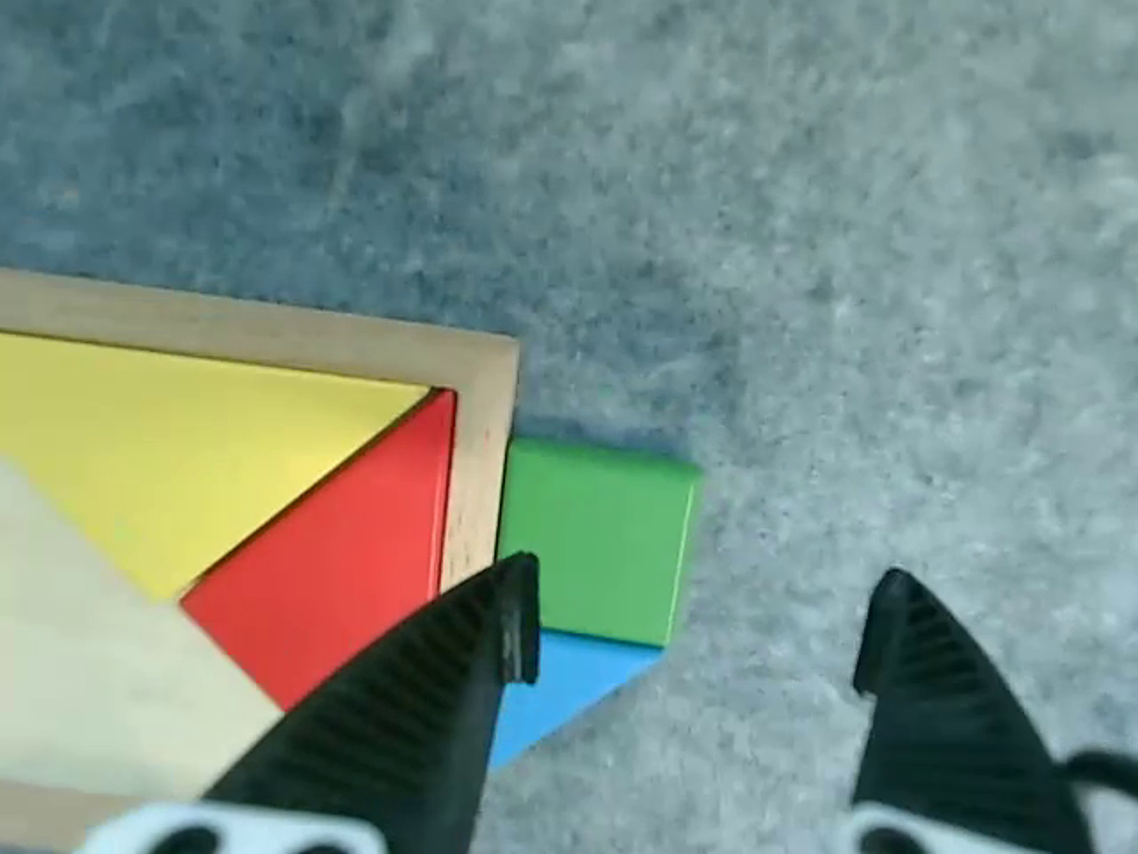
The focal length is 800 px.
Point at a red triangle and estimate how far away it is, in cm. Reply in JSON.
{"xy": [349, 559], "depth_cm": 15.1}
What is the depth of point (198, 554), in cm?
15.1
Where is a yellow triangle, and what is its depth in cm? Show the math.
Location: (168, 454)
Opposite edges: (185, 585), (214, 361)
Size in pixels = sqrt((214 - 185)^2 + (585 - 361)^2) = 226 px
Physical size ≈ 4.4 cm
Depth = focal length * physical size / size in pixels = 800 * 4.4 / 226 = 15.6 cm
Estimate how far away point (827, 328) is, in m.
0.145
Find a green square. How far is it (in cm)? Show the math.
Location: (601, 516)
Opposite edges: (501, 528), (684, 554)
Size in pixels = sqrt((684 - 501)^2 + (554 - 528)^2) = 185 px
Physical size ≈ 3.4 cm
Depth = focal length * physical size / size in pixels = 800 * 3.4 / 185 = 14.7 cm
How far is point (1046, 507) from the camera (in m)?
0.153
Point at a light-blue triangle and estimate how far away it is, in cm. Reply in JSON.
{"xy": [582, 668], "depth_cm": 15.5}
